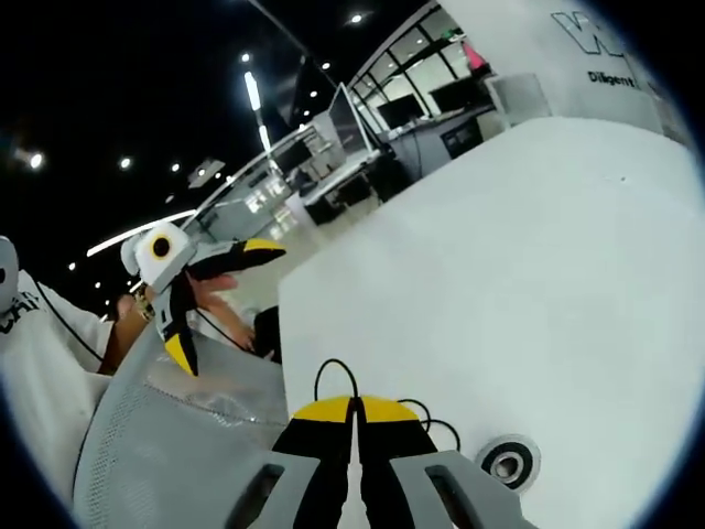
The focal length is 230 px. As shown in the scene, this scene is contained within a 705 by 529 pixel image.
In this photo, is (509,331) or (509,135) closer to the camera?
(509,331)

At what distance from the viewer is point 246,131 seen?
11.465ft

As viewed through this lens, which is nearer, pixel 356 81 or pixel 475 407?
pixel 475 407

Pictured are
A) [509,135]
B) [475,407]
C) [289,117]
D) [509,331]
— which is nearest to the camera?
[475,407]

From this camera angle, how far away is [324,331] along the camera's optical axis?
0.979 ft

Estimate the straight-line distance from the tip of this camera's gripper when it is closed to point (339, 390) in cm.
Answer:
9.8

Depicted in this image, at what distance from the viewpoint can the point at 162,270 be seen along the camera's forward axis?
0.191m

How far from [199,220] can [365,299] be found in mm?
5934

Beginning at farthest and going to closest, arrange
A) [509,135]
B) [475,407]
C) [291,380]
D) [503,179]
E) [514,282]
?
[509,135]
[503,179]
[291,380]
[514,282]
[475,407]

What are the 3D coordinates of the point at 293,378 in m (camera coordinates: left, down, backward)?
(0.074, 0.117, -0.257)

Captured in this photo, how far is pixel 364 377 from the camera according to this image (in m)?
0.209

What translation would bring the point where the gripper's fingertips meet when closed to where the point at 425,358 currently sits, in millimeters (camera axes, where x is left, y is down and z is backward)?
(-57, 5, -63)

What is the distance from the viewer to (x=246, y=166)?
4.506m

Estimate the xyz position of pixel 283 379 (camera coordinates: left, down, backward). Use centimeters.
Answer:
(9.8, 13.5, -29.0)

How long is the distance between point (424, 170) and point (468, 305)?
91.18 inches

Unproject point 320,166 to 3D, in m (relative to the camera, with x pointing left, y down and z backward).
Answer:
(0.651, -2.109, -3.903)

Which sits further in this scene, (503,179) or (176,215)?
(176,215)

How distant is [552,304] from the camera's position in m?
0.145

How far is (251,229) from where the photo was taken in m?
5.063

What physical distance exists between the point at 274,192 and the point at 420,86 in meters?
3.796

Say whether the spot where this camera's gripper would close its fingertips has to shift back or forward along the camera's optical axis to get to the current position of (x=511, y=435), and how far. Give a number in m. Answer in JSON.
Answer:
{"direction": "back", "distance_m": 0.038}

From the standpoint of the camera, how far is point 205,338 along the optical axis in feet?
0.815

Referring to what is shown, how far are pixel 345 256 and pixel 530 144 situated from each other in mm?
563

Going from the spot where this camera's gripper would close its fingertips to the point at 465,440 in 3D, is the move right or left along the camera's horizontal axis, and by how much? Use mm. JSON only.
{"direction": "right", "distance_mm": 70}

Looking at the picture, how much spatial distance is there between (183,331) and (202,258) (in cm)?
9.3

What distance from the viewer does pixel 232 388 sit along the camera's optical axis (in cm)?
23.1

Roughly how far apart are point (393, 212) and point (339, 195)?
3.586 m
